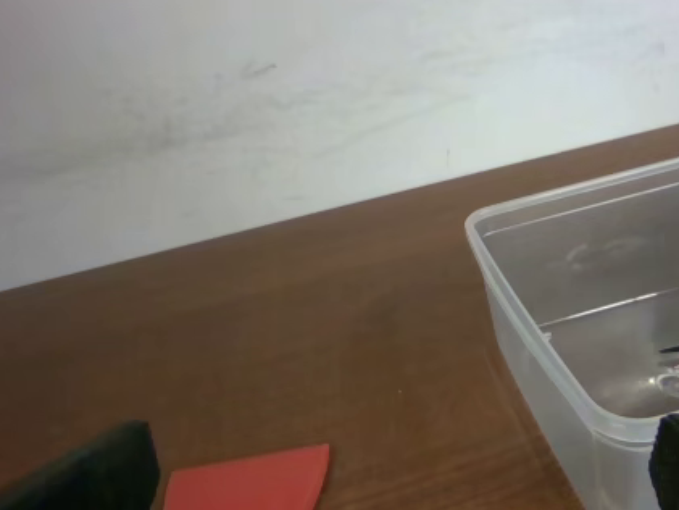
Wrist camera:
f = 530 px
Input: Depth estimate for the spot at column 52, row 246, please. Use m. Number only.
Output: 0.631
Input: I'd like the distance from the camera to the spot at column 513, row 92. Use m. Number only.
Output: 0.583
Input: What is the distance between the camera and the spot at column 323, row 31 in m? Number only.
Output: 0.548
Input: Let me check the distance from the spot at column 162, row 55 to the spot at column 52, row 246. Use m. Number only.
Output: 0.251
Input: Is the spot at column 162, row 55 in excess of 0.2 meters from the lens?
Output: yes
Input: Which of these is closer to the viewer: the spot at column 608, row 491 or the spot at column 589, row 55?
Output: spot at column 608, row 491
Input: Find the distance between the spot at column 513, row 92 and the spot at column 323, row 31. Use m. Number only.
Output: 0.223
